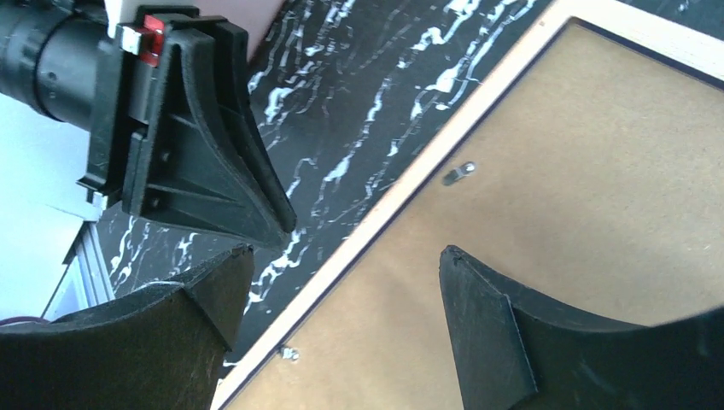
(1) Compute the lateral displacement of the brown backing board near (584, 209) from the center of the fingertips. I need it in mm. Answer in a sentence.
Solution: Centering the tool tip on the brown backing board near (584, 209) calls for a sideways translation of 126 millimeters to the right.
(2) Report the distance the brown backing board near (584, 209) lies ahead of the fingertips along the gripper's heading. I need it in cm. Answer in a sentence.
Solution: In the pointing direction, the distance still to close between the jaws and the brown backing board near (584, 209) is 4.1 centimeters.
